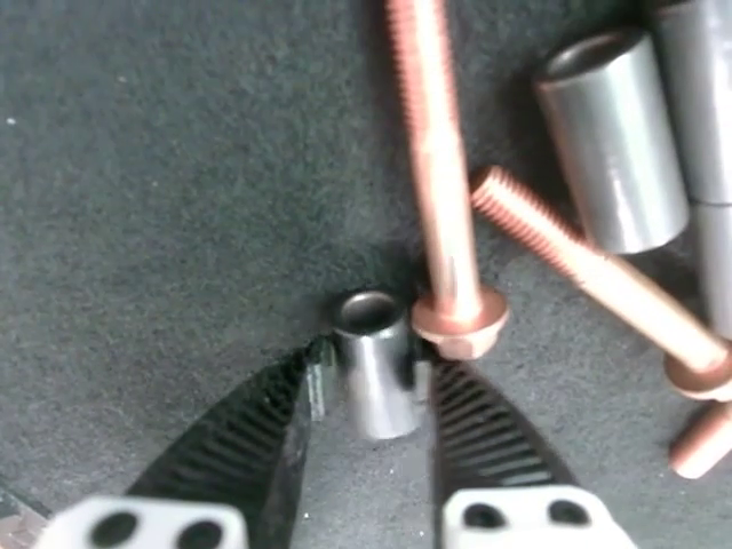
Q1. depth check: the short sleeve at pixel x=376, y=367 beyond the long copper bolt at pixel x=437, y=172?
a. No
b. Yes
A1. b.

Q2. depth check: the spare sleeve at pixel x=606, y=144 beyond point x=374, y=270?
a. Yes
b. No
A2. b.

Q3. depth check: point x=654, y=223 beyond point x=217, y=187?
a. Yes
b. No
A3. b.

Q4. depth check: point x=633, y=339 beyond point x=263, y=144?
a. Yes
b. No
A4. a.

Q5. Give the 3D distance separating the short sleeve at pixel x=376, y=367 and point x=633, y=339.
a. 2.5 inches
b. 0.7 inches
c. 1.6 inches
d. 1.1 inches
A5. a.

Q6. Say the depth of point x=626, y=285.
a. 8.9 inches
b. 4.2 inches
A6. b.

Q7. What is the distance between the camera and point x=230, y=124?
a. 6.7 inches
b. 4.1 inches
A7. b.

